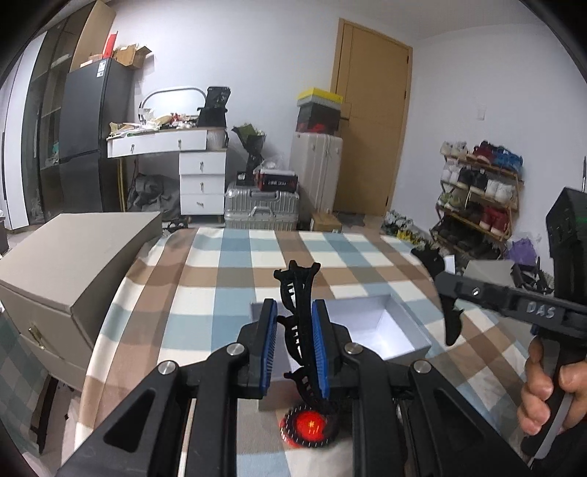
Estimate depth: point (x=148, y=308). Roughly is fine. 27 centimeters
Compute the depth of point (x=458, y=313) in camera coordinates. Roughly is fine. 14 centimeters
Let me know the depth of point (x=113, y=355). Roughly is fine. 18 centimeters
Find the distance between the open grey-white cardboard box at (x=389, y=330) and the camera. Roughly is fine. 27 centimeters
For this image, determine the depth of point (x=268, y=191). Roughly is fine. 137 centimeters
How far into the scene is point (x=287, y=106), counting from the camera? Roughly is fine. 167 centimeters
